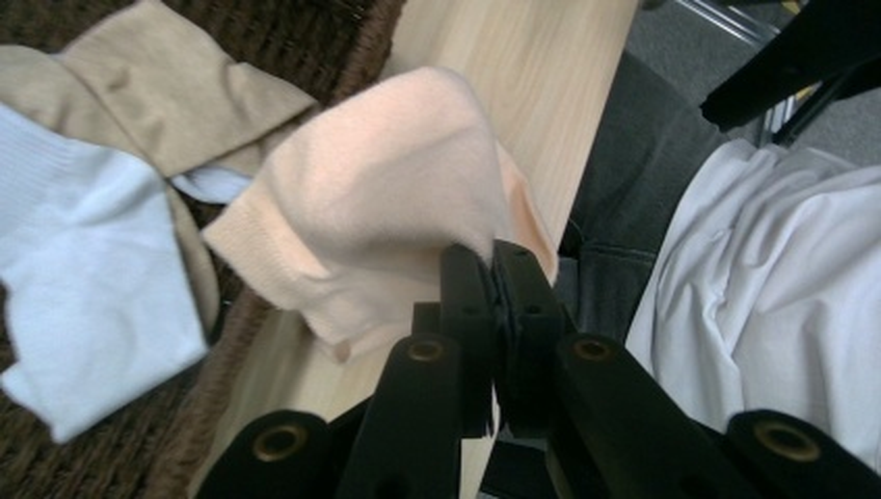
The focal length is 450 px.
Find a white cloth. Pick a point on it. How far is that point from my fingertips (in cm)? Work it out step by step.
Where the fingertips would meet: at (479, 279), depth ≈ 11.4 cm
White cloth: at (102, 317), depth ≈ 21.6 cm
Forward = object depth - fingertip depth = 21.6 - 11.4 = 10.2 cm
Right of the fingertips ≈ -17.3 cm
Down from the fingertips ≈ 2.5 cm
Total distance = √(forward² + right² + down²) = √(10.2² + (-17.3)² + 2.5²) = 20.2 cm
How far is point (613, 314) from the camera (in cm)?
40.1
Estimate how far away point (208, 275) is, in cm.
24.2
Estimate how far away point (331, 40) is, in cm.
27.4
